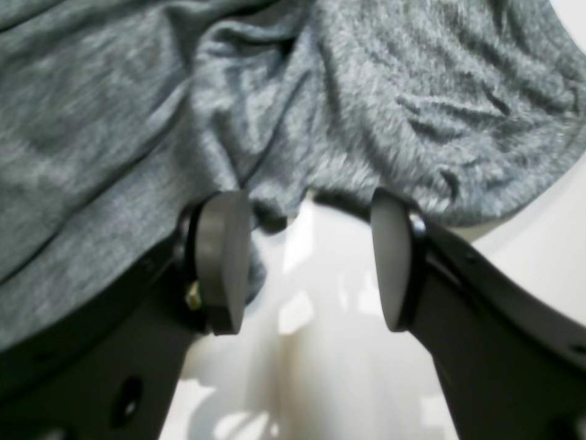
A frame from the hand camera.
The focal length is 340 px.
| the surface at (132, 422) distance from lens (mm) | 67 |
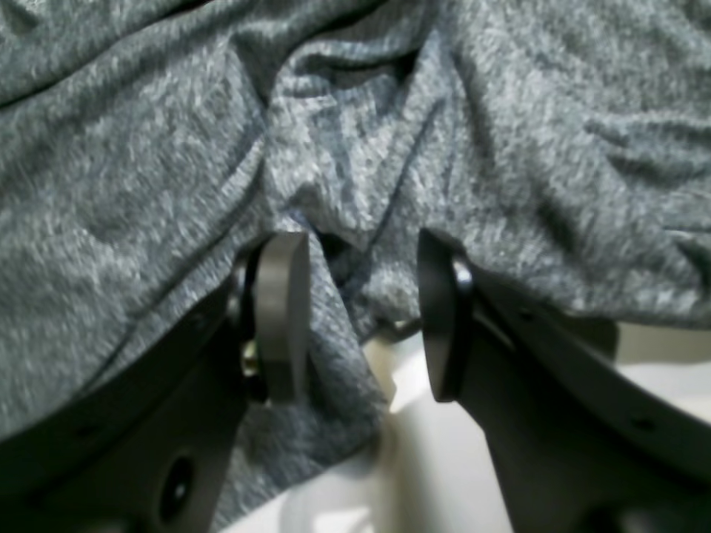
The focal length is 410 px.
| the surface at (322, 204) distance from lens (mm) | 130 |
